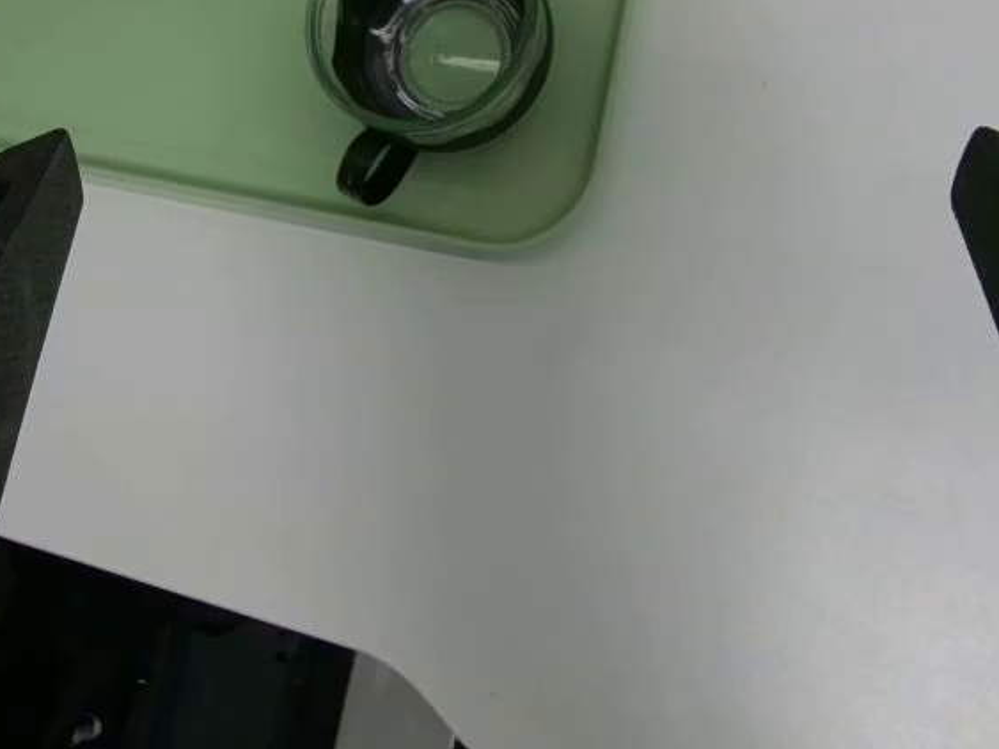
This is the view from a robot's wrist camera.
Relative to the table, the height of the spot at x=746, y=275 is 0.000m.
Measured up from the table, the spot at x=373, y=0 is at 0.031m.
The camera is 0.390m above the table.
